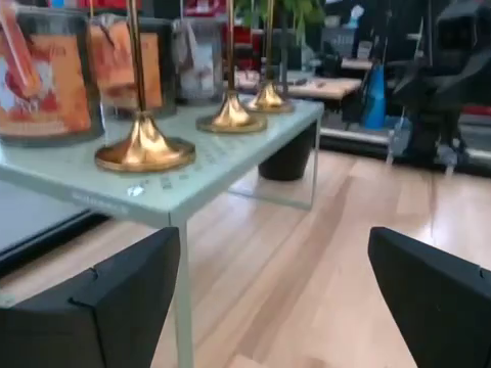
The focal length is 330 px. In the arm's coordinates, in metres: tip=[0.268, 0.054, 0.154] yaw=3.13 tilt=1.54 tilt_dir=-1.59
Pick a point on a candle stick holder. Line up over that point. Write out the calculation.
Candle stick holder: at (149, 152)
Going straight down, the gripper lands: below the picture
Offset right in the picture: about -0.071 m
Offset up in the picture: about 0.105 m
Picture right, in the arm's axes = (cos(yaw), sin(yaw)) = (cos(3.13), sin(3.13)) = (-1.000, 0.012)
Picture up, in the arm's axes = (-sin(yaw), cos(yaw)) = (-0.012, -1.000)
Move = offset right * picture right + offset up * picture up = -0.071 * (-1.000, 0.012) + 0.105 * (-0.012, -1.000) = (0.070, -0.106) m
Goal = tip + move = (0.268, 0.054) + (0.070, -0.106) = (0.338, -0.052) m
Length of the move = sqrt(0.070^2 + (-0.106)^2) = 0.127 m
Lined up to begin with (within 0.02 m)? 0.127 >= 0.02, so no
